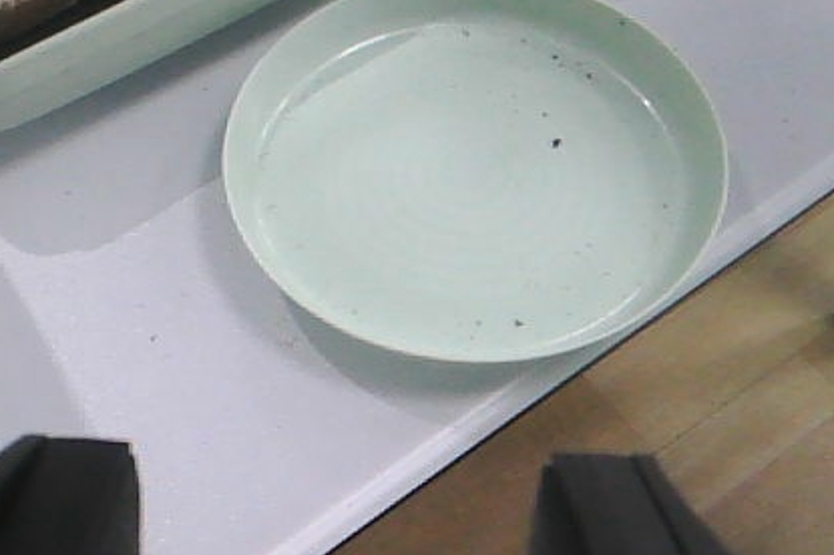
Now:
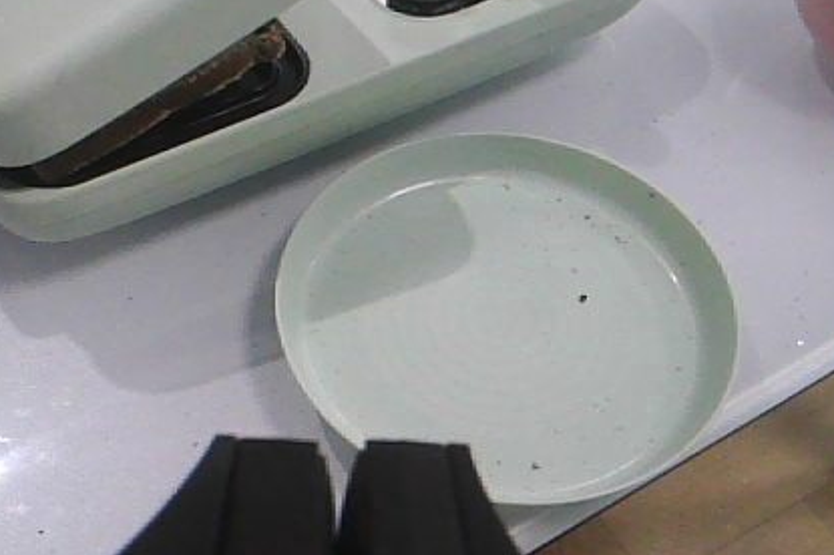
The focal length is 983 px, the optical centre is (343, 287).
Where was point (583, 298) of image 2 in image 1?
[557, 142]
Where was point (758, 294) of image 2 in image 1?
[744, 120]
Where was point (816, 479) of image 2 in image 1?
[810, 330]
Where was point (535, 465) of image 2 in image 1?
[518, 321]
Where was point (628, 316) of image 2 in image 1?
[606, 156]
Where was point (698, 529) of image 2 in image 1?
[696, 391]
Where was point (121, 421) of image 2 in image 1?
[71, 321]
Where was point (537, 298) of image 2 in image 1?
[508, 147]
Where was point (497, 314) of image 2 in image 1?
[466, 169]
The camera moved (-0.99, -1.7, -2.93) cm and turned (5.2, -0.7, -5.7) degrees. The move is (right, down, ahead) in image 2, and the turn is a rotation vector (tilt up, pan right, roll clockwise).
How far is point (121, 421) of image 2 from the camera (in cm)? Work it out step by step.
Match in image 1: (71, 321)
Lens distortion: small
Corrected for the turn = (71, 321) rotated by (-5.2, 0.7, 5.7) degrees = (76, 384)
Disparity in x = 76 − 121 = -45 px
Pixels from centre = 76 − 343 = -267 px
Depth = (focal length × move right − pixels from centre × move ahead) / disparity = (983 × (-0.99) − (-267) × (-2.93)) / (-45) = (-973.17 − 782.31) / (-45) = -1755.48 / (-45) = 39.0 cm
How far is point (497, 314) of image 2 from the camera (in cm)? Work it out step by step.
Match in image 1: (466, 169)
Lens distortion: small
Corrected for the turn = (466, 169) rotated by (-5.2, 0.7, 5.7) degrees = (484, 272)
Disparity in y = 272 − 314 = -42 px
Pixels from centre = 272 − 287 = -15 px
Depth = (focal length × move down − pixels from centre × move ahead) / disparity = (983 × (-1.7) − (-15) × (-2.93)) / (-42) = (-1671.1 − 43.95) / (-42) = -1715.05 / (-42) = 40.8 cm
